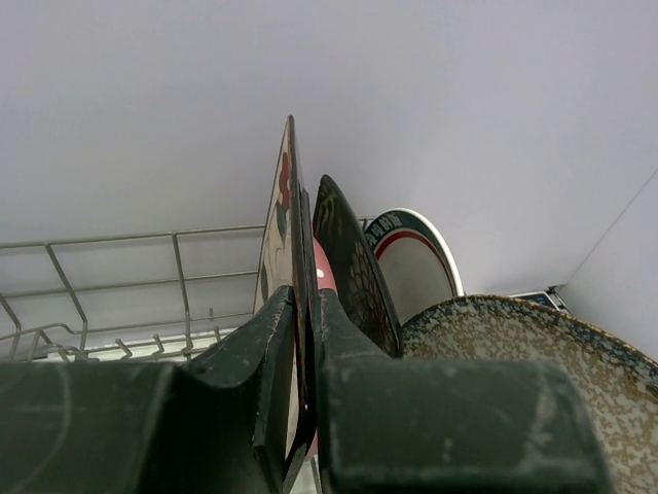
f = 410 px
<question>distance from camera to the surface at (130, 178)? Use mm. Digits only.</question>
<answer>341</answer>
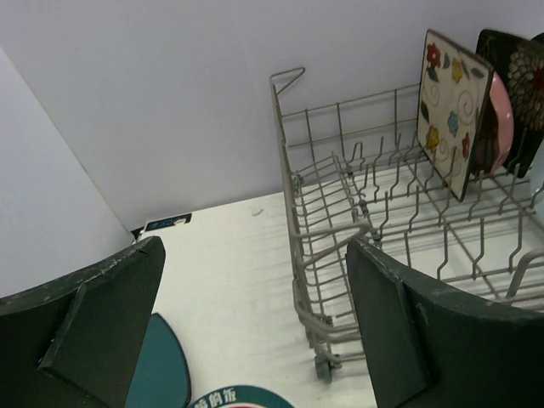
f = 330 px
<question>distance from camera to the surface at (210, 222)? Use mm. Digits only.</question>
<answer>715</answer>
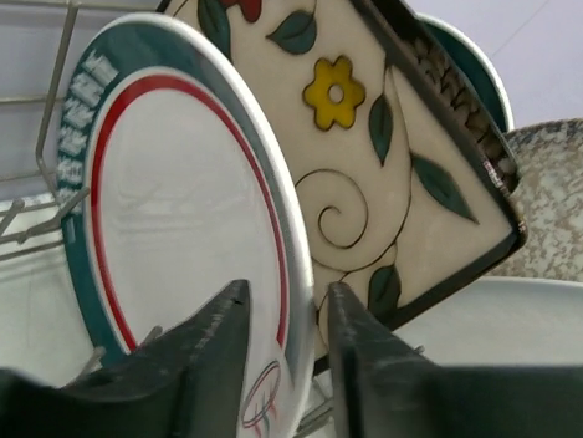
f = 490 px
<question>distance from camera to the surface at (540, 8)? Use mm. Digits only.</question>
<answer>604</answer>
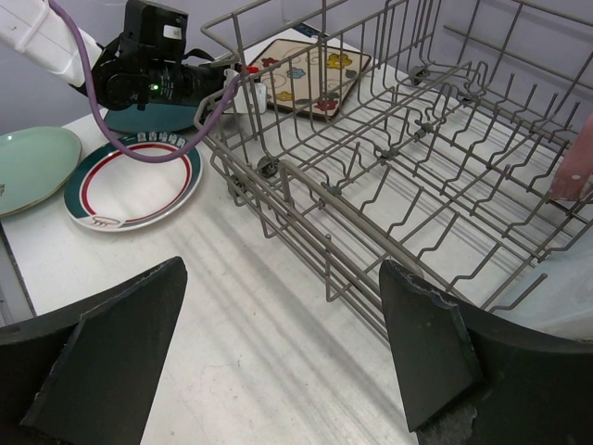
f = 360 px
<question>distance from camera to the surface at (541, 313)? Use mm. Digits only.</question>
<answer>285</answer>
